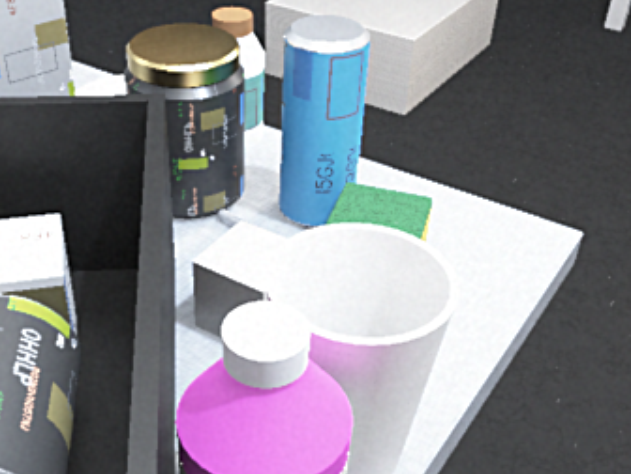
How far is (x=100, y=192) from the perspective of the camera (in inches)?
19.40

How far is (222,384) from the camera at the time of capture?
0.290 m

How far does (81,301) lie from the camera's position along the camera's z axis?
49.9cm

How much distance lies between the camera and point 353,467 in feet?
1.264

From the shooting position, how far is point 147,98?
0.466 meters

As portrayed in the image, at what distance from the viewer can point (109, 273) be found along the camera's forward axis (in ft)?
1.717
